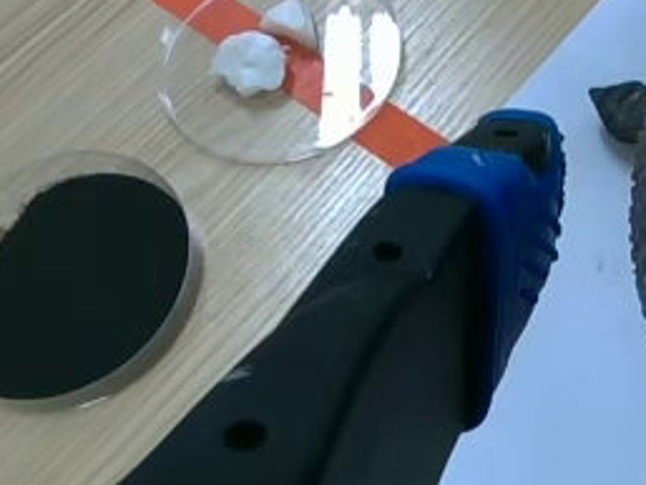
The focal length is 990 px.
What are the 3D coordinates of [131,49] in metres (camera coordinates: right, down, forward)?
(-0.070, -0.072, 0.375)

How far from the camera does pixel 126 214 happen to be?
0.337m

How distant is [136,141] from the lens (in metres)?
0.356

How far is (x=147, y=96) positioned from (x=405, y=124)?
0.312 feet

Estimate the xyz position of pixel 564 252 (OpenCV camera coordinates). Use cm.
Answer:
(7.6, 0.3, 30.6)

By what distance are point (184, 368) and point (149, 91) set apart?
0.106 meters

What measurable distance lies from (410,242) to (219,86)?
0.265 meters

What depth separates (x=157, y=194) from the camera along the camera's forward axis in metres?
0.337

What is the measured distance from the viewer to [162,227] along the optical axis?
331mm

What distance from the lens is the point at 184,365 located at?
317 mm

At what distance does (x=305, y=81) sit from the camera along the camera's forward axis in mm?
353

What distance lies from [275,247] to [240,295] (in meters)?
0.019

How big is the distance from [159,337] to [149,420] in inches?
0.96

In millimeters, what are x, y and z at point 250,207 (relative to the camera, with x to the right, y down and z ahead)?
(-23, -12, 336)

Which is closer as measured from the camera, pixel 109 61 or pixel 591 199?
pixel 591 199

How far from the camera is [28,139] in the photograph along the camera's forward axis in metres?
0.366

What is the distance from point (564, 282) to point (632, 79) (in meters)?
0.080

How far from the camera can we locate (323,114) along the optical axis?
1.135 ft

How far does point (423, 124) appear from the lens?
33.6 cm
